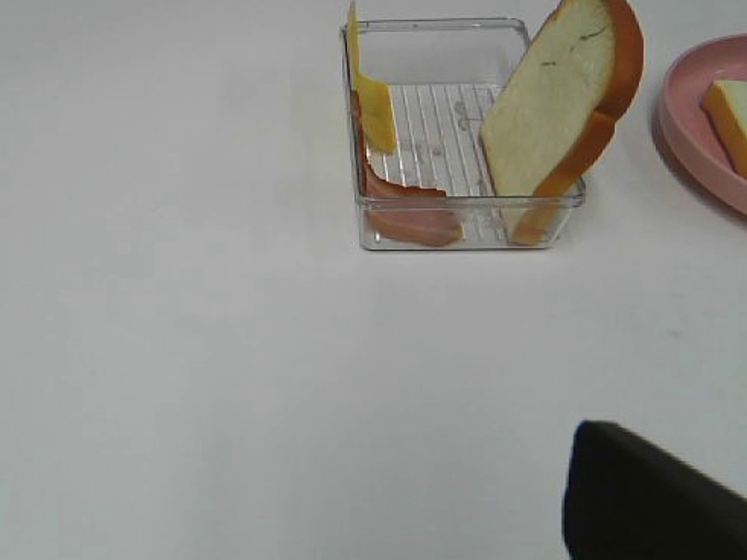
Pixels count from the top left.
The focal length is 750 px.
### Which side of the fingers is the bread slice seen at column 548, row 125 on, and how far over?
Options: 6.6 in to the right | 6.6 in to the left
6.6 in to the right

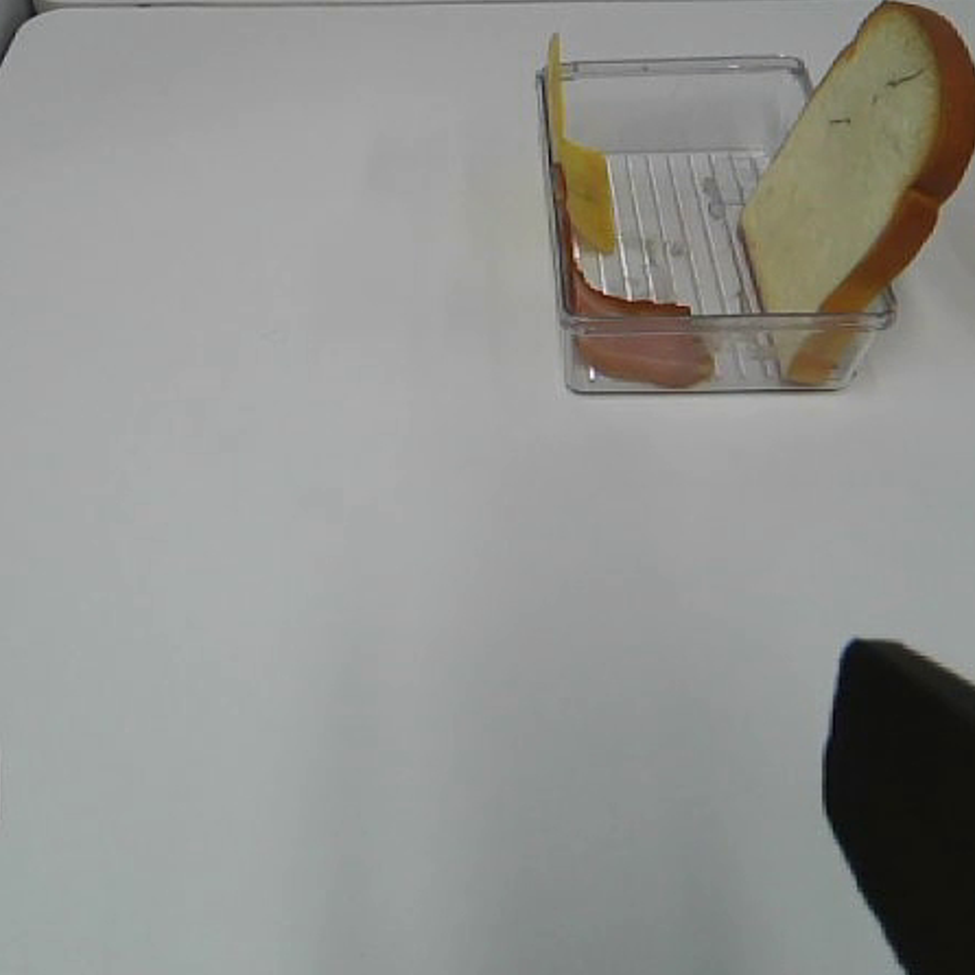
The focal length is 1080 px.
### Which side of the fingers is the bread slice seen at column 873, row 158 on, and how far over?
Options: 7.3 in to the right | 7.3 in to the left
7.3 in to the right

